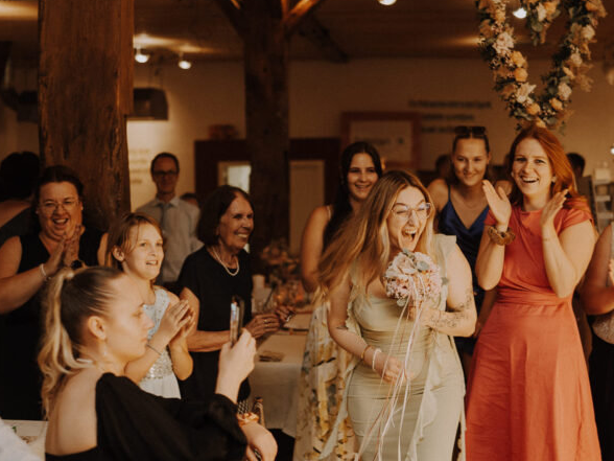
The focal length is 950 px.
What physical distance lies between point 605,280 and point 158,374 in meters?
1.84

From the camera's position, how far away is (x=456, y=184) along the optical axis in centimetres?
454

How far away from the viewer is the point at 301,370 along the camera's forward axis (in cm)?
460

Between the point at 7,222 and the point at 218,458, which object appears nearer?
the point at 218,458

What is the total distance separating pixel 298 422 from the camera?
4.54 meters

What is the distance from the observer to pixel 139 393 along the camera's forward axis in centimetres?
224

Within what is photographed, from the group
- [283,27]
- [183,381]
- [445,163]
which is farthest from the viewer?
[283,27]

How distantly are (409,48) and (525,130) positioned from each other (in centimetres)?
1063

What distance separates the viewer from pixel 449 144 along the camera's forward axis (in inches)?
593

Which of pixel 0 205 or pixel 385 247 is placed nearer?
pixel 385 247

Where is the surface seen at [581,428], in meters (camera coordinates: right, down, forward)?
(1.06, 0.76, 3.63)

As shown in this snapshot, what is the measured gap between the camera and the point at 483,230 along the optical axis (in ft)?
13.8

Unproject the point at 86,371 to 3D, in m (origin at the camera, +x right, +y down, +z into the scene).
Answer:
(-0.53, 0.34, 2.28)

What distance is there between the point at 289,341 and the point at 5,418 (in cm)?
205

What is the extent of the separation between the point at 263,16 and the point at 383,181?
18.3 ft

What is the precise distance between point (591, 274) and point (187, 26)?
901 cm

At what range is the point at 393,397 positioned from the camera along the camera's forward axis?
3345 mm

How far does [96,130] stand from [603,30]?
31.5 feet

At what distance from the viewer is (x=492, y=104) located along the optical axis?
1502cm

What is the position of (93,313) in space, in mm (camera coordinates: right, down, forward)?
(-521, 202, 2333)

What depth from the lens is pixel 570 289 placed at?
3612mm

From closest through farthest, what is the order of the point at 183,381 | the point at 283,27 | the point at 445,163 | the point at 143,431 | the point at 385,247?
the point at 143,431 → the point at 385,247 → the point at 183,381 → the point at 445,163 → the point at 283,27

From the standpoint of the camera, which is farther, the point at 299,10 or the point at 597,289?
the point at 299,10
